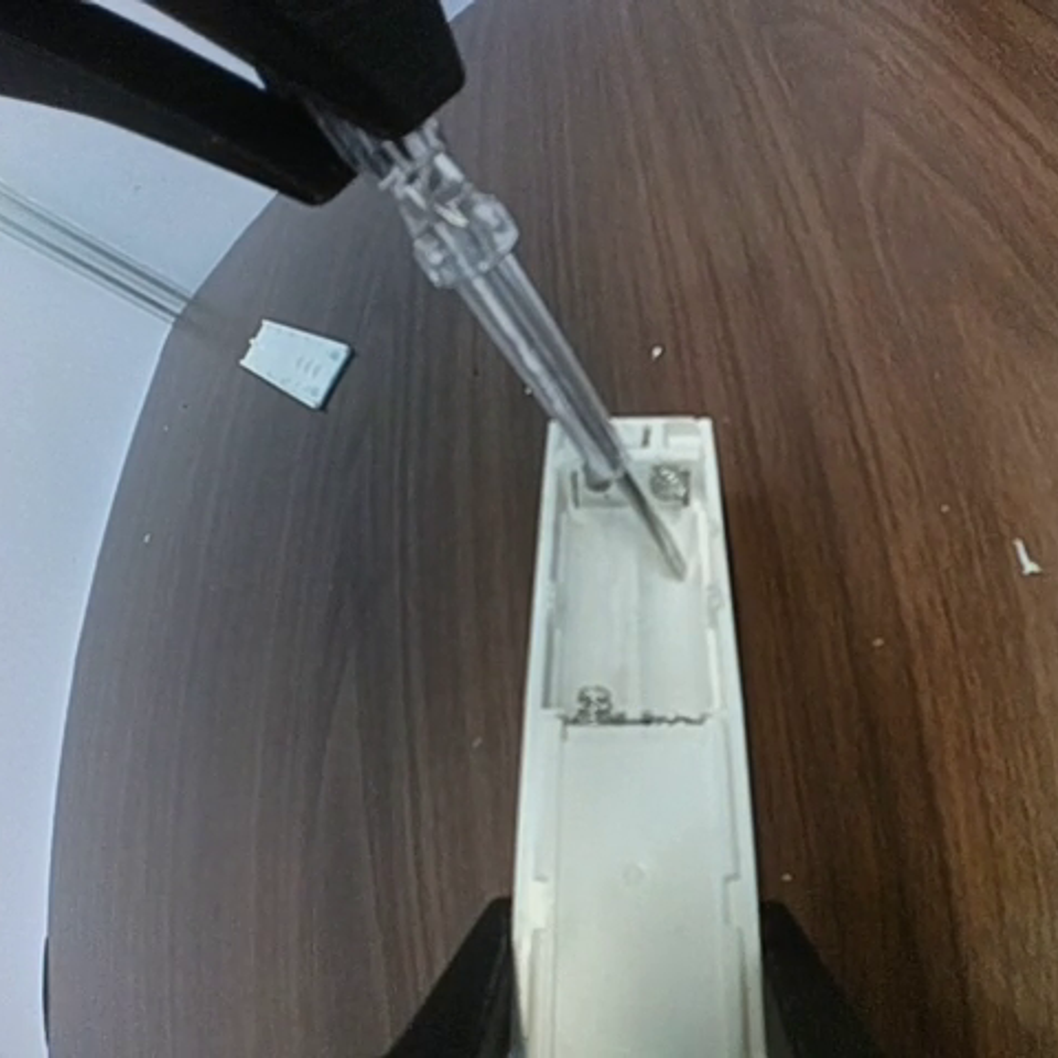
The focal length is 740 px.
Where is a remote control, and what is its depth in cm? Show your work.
Position in the image: (633, 728)
Endpoints: (523, 747), (743, 735)
Size in the image = sqrt((743 - 523)**2 + (747 - 735)**2) = 220 px
Actual size ~ 2.8 cm
Distance from the camera = focal length * actual size / size in the image = 740 * 2.8 / 220 = 9.4 cm
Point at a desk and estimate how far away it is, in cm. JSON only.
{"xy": [964, 329], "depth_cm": 12.4}
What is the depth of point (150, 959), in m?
0.241
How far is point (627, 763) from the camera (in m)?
0.091
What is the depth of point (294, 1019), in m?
0.171
